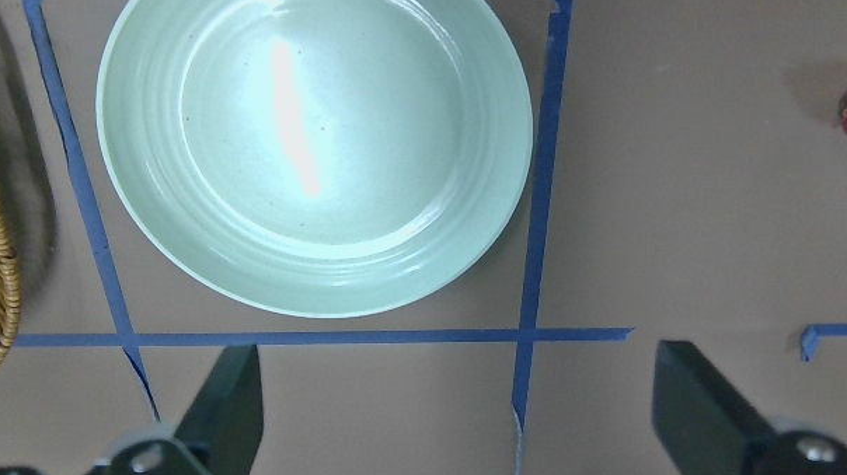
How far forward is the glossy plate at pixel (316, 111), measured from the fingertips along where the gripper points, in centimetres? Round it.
Around 16 centimetres
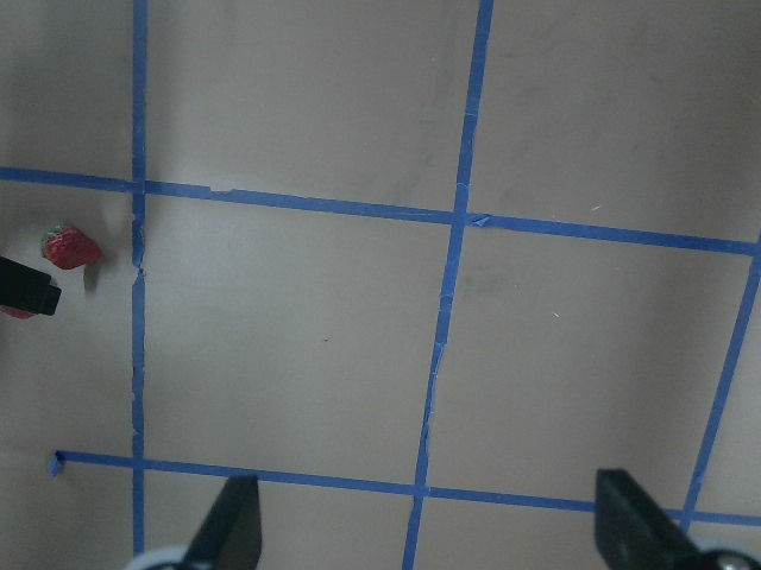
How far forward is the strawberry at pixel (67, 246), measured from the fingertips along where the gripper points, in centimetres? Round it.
Around 24 centimetres
